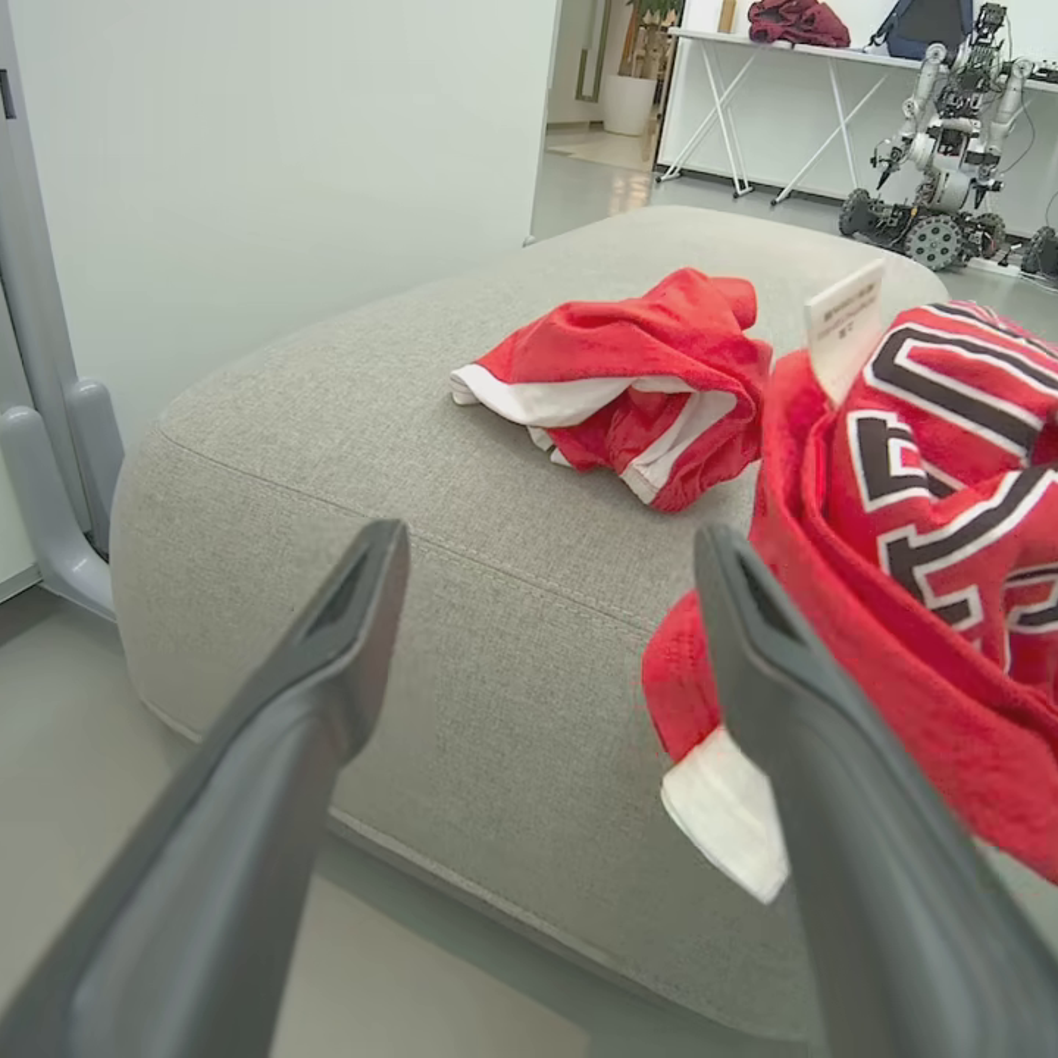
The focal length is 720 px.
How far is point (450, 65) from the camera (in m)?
1.018
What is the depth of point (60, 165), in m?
0.584
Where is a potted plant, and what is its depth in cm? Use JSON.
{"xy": [642, 60], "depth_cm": 437.3}
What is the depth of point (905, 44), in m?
3.261
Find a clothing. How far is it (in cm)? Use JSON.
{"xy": [623, 376], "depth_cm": 33.8}
